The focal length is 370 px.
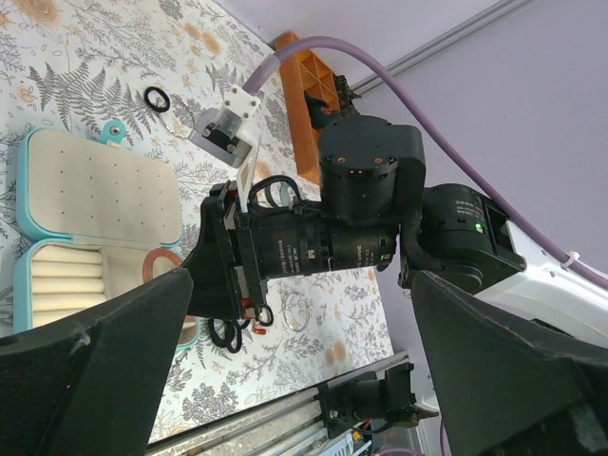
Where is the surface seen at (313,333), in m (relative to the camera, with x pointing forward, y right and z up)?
(0.626, 0.012, -0.171)

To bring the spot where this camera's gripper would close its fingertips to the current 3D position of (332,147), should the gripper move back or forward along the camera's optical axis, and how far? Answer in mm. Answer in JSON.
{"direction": "forward", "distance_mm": 80}

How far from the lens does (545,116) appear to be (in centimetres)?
81.7

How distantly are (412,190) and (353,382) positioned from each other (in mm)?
504

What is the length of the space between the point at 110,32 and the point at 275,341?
1.542 ft

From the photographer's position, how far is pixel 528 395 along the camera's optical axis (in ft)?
0.241

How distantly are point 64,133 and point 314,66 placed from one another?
0.672 m

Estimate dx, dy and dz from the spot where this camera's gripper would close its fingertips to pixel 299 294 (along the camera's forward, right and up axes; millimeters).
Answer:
(480, -7, -86)

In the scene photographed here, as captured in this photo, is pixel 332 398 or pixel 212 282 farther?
pixel 332 398

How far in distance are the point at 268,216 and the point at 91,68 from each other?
32.0 cm

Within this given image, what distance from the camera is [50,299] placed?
297 mm

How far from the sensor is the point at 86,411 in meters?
0.081

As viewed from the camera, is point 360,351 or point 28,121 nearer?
point 28,121

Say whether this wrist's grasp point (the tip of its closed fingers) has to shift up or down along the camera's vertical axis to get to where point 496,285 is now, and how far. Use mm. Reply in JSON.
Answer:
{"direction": "down", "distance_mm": 21}

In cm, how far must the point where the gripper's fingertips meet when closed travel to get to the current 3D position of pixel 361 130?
12.9

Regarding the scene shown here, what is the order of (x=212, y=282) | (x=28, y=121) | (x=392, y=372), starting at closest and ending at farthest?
1. (x=212, y=282)
2. (x=28, y=121)
3. (x=392, y=372)

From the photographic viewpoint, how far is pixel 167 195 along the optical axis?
1.404ft

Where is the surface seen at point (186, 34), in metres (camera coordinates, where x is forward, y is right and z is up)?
(0.593, -0.193, 0.322)

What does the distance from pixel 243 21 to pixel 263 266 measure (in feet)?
2.275

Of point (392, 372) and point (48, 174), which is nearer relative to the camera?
point (48, 174)

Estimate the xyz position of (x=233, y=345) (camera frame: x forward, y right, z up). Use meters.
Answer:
(0.476, -0.094, -0.144)

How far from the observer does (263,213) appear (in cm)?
28.8

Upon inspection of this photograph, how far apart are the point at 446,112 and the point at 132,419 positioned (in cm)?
99.5

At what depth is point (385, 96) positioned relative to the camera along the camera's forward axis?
103.6 cm

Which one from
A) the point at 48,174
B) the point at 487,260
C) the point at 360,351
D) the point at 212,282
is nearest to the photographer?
the point at 487,260

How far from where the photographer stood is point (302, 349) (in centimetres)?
59.2

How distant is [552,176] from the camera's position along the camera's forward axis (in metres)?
0.799
